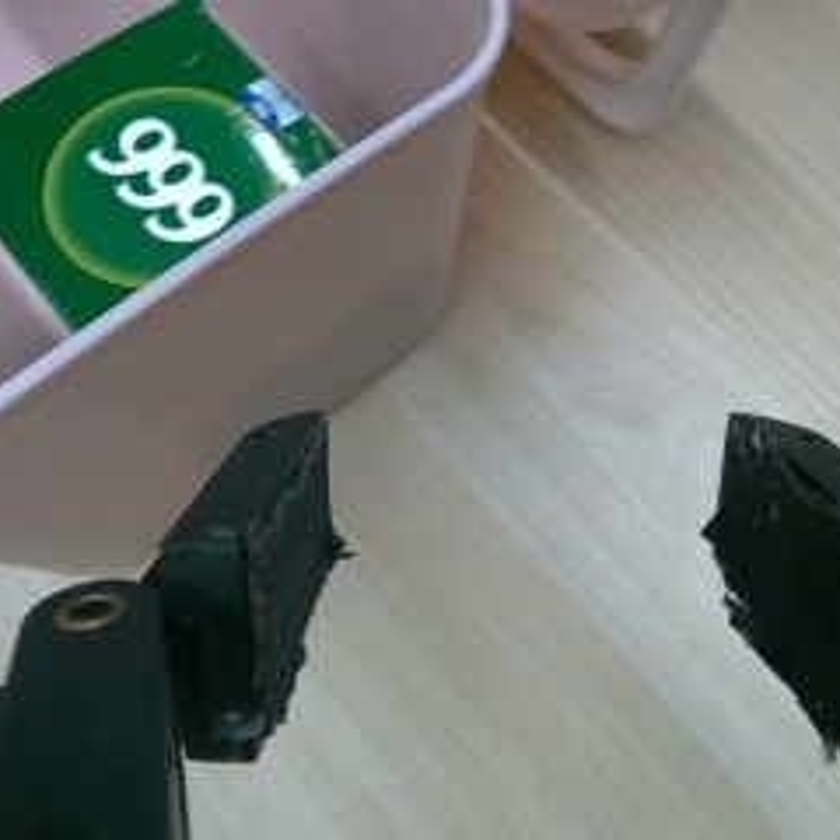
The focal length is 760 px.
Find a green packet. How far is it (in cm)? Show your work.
Pixel: (155, 138)
Edges: (2, 241), (261, 68)
Apparent size = sqrt((261 - 2)^2 + (241 - 68)^2) = 311 px
Actual size ≈ 7.3 cm
Distance from the camera = focal length * actual size / apparent size = 760 * 7.3 / 311 = 17.8 cm
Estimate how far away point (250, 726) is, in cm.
7.6
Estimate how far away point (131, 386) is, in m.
0.132
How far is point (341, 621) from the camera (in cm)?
22.6
